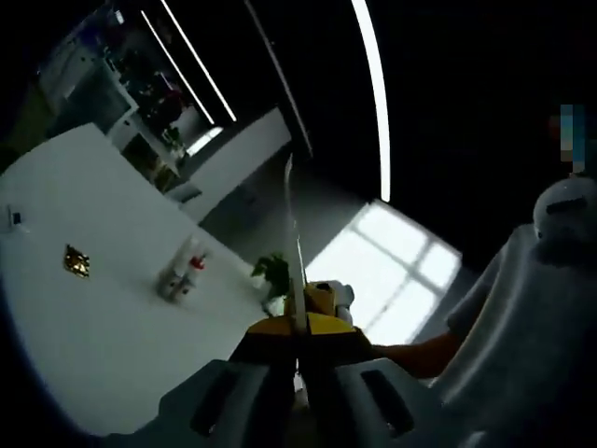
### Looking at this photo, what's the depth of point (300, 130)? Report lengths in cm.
315.8

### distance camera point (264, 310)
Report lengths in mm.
1032

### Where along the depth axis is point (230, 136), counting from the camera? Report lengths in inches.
106.6

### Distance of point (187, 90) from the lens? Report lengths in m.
4.197

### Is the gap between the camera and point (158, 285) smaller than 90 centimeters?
Yes.

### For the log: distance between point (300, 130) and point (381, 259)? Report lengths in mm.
2457

